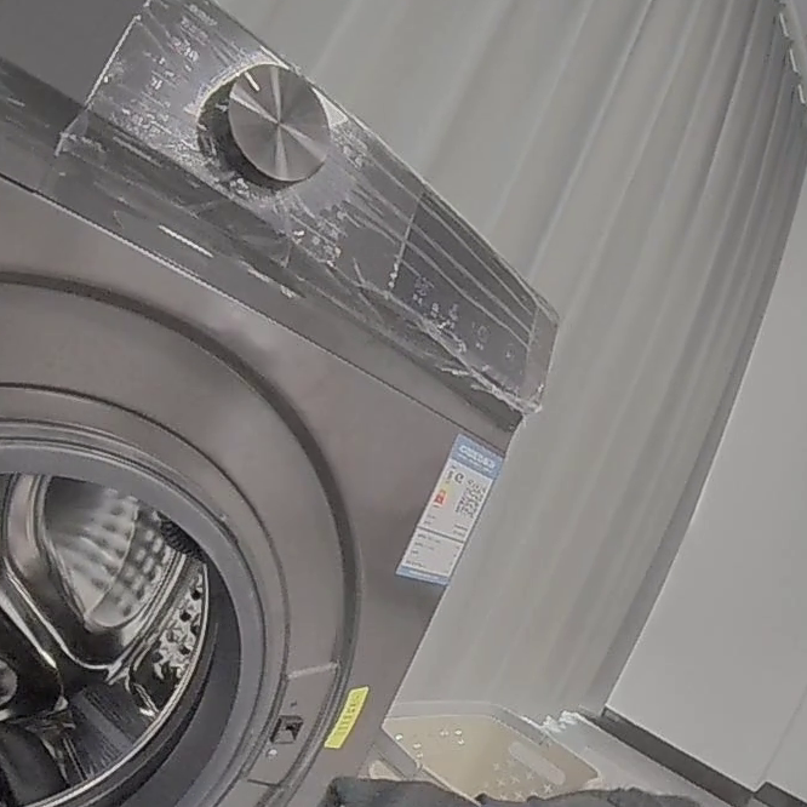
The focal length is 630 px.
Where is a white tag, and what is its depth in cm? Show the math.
Location: (470, 468)
Endpoints: (421, 580), (481, 446)
Span in pixels = √((481 − 421)² + (580 − 446)²) = 147 px
True span ≈ 11.1 cm
Depth = focal length × true span ÷ span in pixels = 630 × 11.1 ÷ 147 = 47.6 cm
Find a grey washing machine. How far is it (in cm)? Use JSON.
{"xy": [50, 404], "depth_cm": 26.9}
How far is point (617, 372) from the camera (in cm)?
166.2
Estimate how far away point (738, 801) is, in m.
2.037
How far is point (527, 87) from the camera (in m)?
1.104
